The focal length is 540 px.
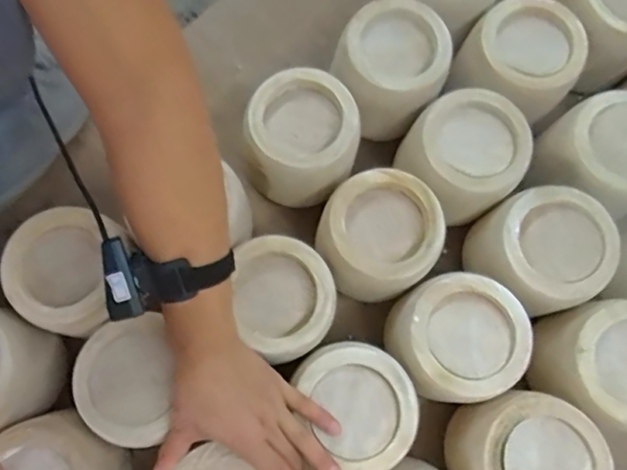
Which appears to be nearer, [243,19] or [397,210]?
[397,210]

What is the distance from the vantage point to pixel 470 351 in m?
0.552

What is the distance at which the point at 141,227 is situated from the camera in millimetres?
417

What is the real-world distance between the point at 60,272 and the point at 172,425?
0.628 ft

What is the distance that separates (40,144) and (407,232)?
1.417 ft

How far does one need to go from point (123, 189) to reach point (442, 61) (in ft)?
1.336

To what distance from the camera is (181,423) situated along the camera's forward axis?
491 mm

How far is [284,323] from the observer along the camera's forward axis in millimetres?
555

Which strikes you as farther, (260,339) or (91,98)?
(260,339)

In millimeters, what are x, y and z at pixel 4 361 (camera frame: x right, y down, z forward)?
(-306, 125, 522)

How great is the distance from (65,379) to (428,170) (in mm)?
475

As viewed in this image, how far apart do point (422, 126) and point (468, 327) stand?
22.1 centimetres

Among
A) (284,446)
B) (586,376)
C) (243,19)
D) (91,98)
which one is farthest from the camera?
(243,19)

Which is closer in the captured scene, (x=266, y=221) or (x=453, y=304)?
(x=453, y=304)

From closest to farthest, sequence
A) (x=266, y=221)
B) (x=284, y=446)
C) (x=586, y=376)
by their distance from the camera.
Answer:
(x=284, y=446), (x=586, y=376), (x=266, y=221)

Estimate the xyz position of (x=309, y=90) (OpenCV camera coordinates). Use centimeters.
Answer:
(-0.5, -16.3, 61.1)

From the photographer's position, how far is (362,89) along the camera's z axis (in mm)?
643

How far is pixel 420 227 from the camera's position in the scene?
1.923ft

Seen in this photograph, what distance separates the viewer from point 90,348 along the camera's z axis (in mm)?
517

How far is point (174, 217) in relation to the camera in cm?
41.1

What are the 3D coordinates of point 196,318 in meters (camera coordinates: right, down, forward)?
(-0.099, 0.070, 0.451)

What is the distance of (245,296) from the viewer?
559mm

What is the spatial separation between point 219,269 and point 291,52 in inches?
15.13
